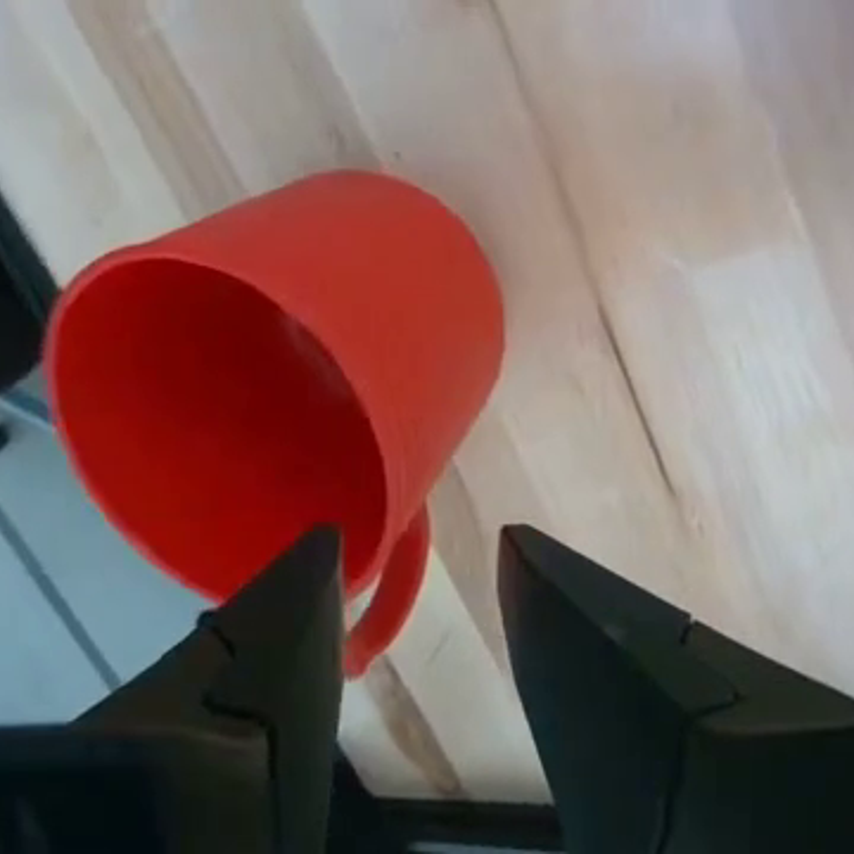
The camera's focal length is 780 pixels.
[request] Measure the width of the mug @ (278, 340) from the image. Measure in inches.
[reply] Maybe 3.4 in.
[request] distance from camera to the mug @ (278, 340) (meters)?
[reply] About 0.229 m from the camera.
